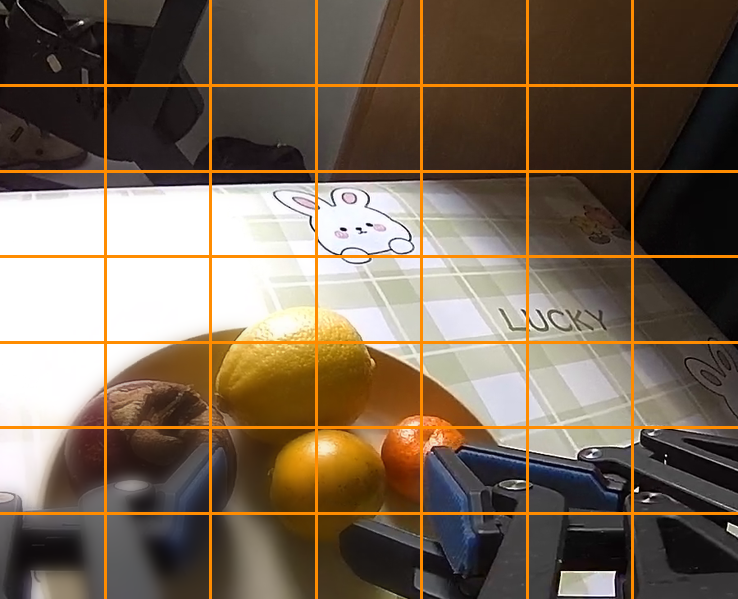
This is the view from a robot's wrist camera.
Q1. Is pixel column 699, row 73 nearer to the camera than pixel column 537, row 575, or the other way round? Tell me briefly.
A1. Pixel column 537, row 575.

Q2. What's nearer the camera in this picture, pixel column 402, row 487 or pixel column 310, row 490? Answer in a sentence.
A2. Pixel column 310, row 490 is in front.

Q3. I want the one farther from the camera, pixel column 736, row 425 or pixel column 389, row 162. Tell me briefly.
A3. Probably pixel column 389, row 162.

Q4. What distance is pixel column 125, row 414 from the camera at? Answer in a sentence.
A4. It's about 18.2 cm away.

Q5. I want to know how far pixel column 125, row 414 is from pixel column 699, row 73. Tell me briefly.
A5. ~58.2 cm

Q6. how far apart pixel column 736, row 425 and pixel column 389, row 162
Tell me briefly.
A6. Approximately 40.2 cm.

